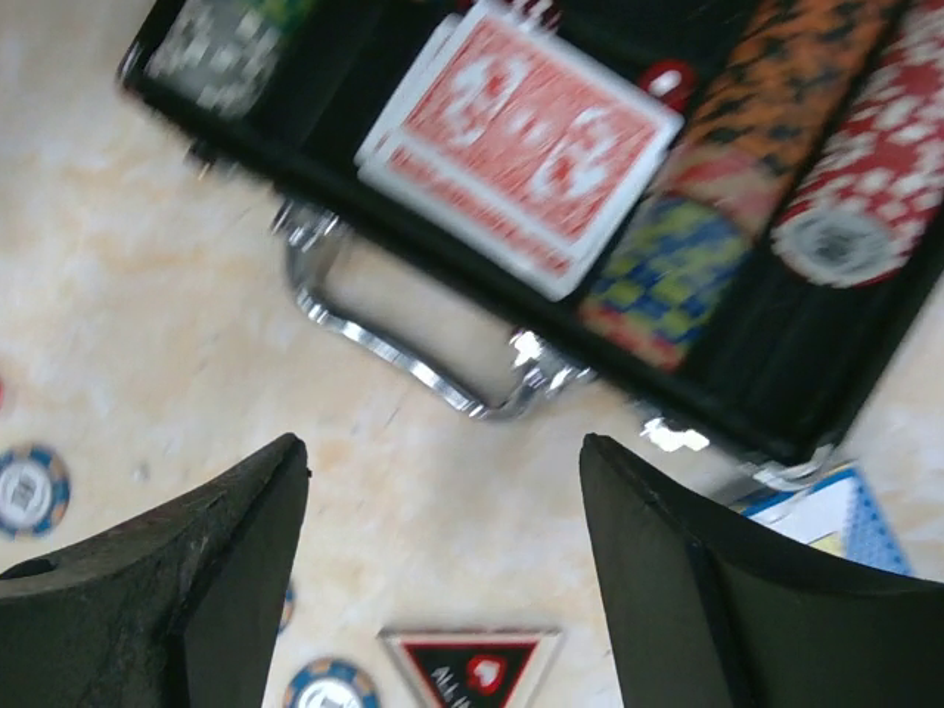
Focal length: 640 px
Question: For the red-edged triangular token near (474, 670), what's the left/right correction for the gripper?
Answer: 0.008 meters to the right.

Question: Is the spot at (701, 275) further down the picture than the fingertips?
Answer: No.

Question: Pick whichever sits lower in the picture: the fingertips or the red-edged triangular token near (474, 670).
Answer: The red-edged triangular token near (474, 670).

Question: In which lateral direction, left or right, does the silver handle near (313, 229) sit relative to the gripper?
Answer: Left.

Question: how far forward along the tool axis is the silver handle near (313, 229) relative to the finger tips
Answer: About 0.107 meters.

